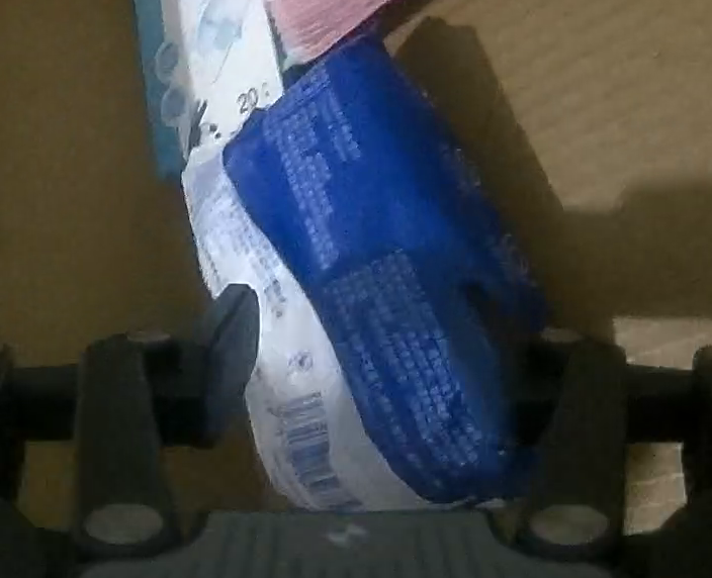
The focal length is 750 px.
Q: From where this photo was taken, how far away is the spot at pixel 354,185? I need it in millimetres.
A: 149 millimetres.
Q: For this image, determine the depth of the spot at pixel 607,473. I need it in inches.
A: 2.8 inches.
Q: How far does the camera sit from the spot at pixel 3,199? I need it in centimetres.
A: 19.9 centimetres.
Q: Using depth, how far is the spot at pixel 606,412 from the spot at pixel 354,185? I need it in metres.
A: 0.083 metres.
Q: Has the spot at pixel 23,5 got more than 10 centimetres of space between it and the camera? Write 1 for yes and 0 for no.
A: 1
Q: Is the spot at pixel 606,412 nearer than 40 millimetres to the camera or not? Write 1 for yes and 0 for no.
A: 0
